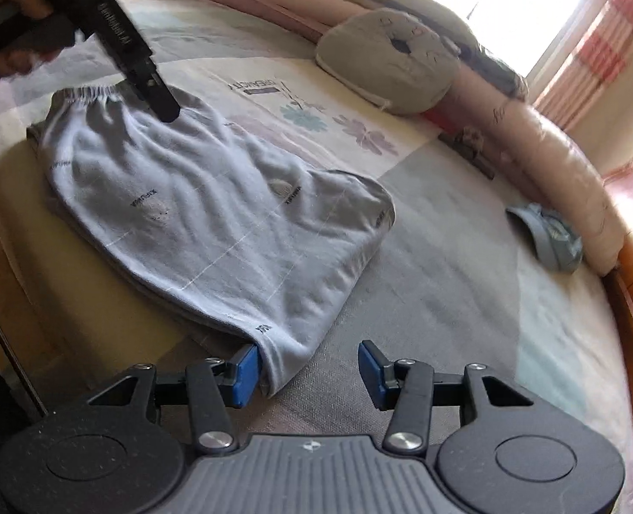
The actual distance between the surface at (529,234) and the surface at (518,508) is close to 0.662 meters.
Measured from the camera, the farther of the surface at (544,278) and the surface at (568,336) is the surface at (544,278).
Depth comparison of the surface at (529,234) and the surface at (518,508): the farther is the surface at (529,234).
